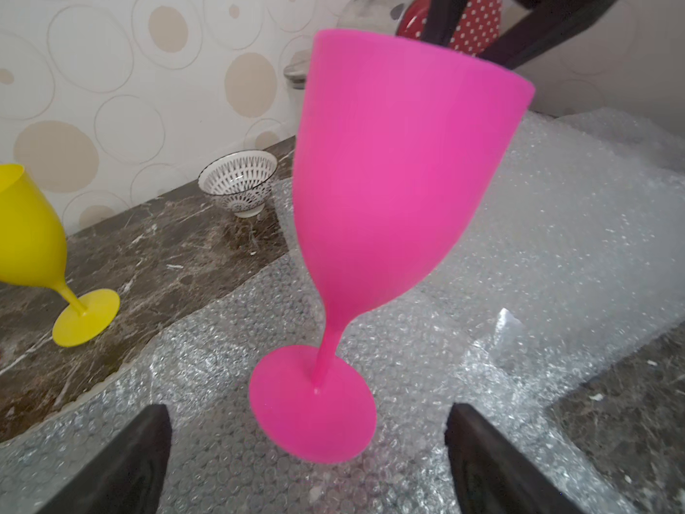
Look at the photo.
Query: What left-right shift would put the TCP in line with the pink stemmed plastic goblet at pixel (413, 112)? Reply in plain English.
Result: The lateral shift required before the jaws line up with the pink stemmed plastic goblet at pixel (413, 112) is 3.2cm right.
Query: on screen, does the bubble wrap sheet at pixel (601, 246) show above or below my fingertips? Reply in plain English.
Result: In the image, the bubble wrap sheet at pixel (601, 246) is above the fingertips.
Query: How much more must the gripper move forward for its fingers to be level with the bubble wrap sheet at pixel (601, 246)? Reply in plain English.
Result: Measured along the approach axis, the fingertips are short of the bubble wrap sheet at pixel (601, 246) by 21.2cm.
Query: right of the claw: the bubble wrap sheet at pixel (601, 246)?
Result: yep
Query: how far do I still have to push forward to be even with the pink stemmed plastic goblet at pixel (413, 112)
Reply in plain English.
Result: Projected onto the approach axis, the distance from the fingertips to the pink stemmed plastic goblet at pixel (413, 112) comes to 4.0cm.
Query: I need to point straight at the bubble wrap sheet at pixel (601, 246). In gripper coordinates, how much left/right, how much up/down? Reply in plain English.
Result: To center the bubble wrap sheet at pixel (601, 246) on the tool axis, the gripper moves 28.2cm right and 6.1cm down.
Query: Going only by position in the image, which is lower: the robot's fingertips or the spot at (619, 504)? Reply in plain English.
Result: The spot at (619, 504) is lower in the image.
